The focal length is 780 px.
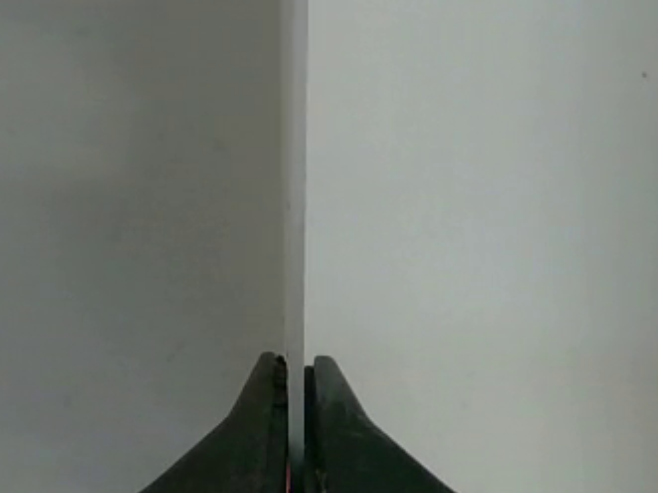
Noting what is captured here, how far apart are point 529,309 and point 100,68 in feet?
0.47

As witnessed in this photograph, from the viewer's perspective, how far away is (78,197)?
0.743 ft

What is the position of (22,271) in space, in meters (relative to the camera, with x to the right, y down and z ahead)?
(-0.090, 0.007, 0.227)

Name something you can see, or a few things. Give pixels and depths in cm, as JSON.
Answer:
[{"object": "white perforated box", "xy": [513, 164], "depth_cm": 23.4}]

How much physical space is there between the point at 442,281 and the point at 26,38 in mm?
138

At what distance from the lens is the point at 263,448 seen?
96 millimetres

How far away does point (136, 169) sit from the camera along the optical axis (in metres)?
0.23

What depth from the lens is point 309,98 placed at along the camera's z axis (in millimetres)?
228

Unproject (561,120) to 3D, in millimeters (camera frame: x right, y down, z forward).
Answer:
(69, -37, 234)

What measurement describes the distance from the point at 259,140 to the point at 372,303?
0.06 m

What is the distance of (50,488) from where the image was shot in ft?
0.79

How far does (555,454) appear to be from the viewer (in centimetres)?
24.2

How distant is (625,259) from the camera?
0.24 metres

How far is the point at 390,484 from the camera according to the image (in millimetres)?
85
